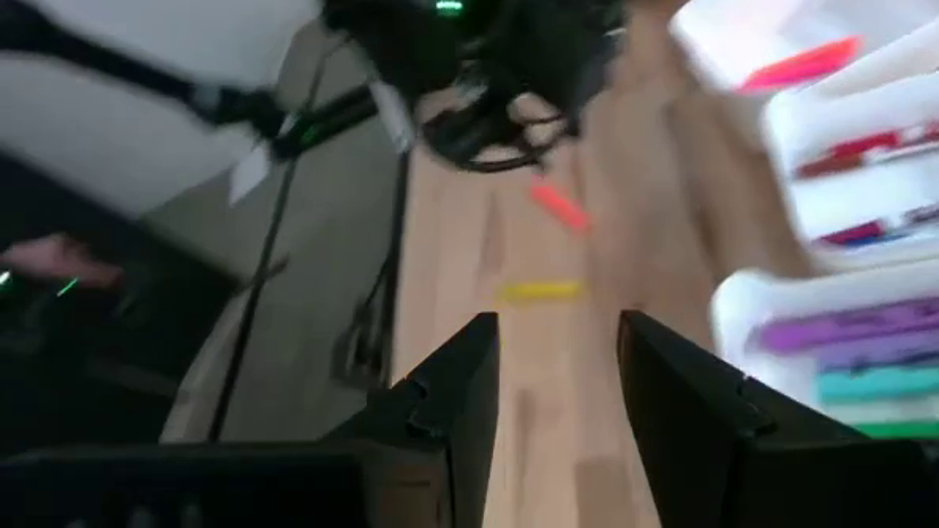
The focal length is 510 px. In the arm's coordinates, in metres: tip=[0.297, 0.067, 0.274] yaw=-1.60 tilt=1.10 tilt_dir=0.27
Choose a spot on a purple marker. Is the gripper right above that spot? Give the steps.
Purple marker: at (792, 335)
Spot straight below the gripper: (769, 526)
Error right in the picture ≈ 0.046 m
Error up in the picture ≈ 0.105 m
Picture right, in the arm's axes = (cos(yaw), sin(yaw)) = (cos(-1.60), sin(-1.60)) = (-0.029, -1.000)
Picture up, in the arm's axes = (-sin(yaw), cos(yaw)) = (1.000, -0.029)
Move = error right · picture right + error up · picture up = 0.046 · (-0.029, -1.000) + 0.105 · (1.000, -0.029) = (0.104, -0.049) m
Target = tip + move = (0.297, 0.067) + (0.104, -0.049) = (0.401, 0.018) m
Length of the move = √(0.104² + (-0.049)²) = 0.115 m
Lined up (within 0.02 m)? 0.115 ≥ 0.02, so no
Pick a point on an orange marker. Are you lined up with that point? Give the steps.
Orange marker: at (566, 211)
Spot straight below the gripper: (769, 526)
Error right in the picture ≈ -0.108 m
Error up in the picture ≈ 0.281 m
Picture right, in the arm's axes = (cos(yaw), sin(yaw)) = (cos(-1.60), sin(-1.60)) = (-0.029, -1.000)
Picture up, in the arm's axes = (-sin(yaw), cos(yaw)) = (1.000, -0.029)
Move = error right · picture right + error up · picture up = -0.108 · (-0.029, -1.000) + 0.281 · (1.000, -0.029) = (0.284, 0.100) m
Target = tip + move = (0.297, 0.067) + (0.284, 0.100) = (0.581, 0.167) m
Length of the move = √(0.284² + 0.100²) = 0.301 m
Lined up (within 0.02 m)? 0.301 ≥ 0.02, so no
